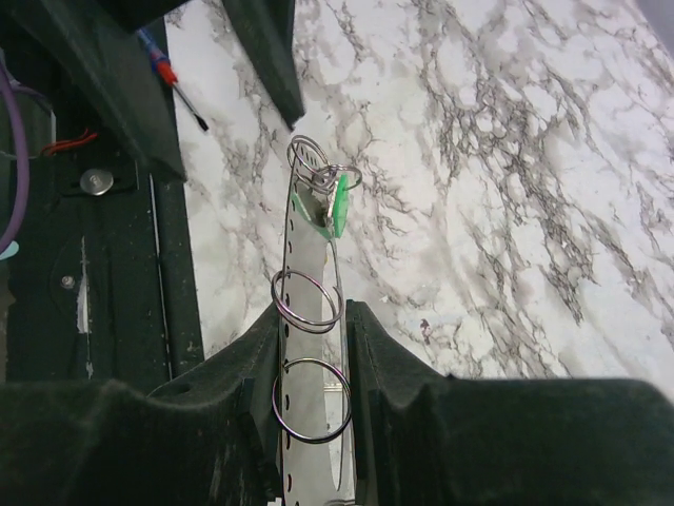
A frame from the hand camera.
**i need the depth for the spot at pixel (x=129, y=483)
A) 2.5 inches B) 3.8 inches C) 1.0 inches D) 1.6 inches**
D

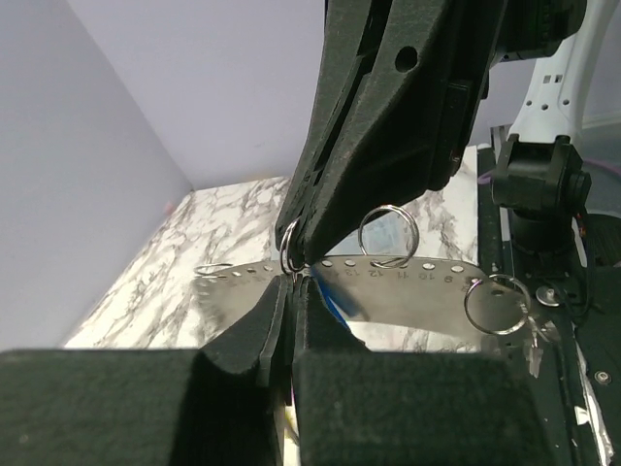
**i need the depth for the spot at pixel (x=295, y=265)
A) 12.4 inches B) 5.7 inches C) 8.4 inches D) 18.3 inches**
B

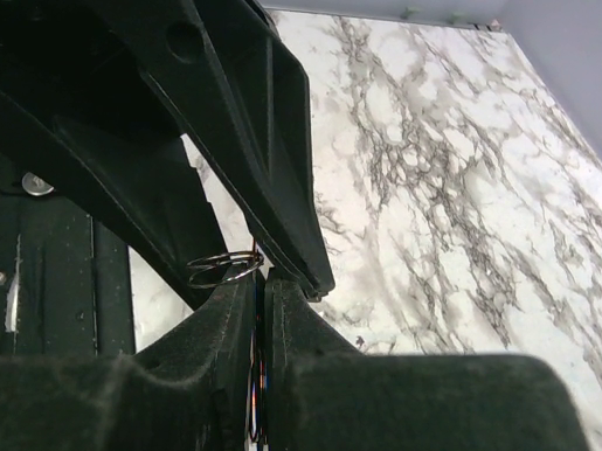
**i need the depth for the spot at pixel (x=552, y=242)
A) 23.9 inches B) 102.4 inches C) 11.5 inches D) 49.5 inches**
A

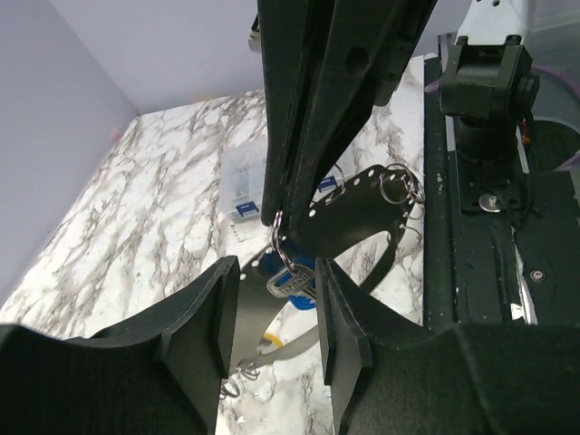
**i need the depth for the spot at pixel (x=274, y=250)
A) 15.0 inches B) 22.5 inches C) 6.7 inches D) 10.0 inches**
C

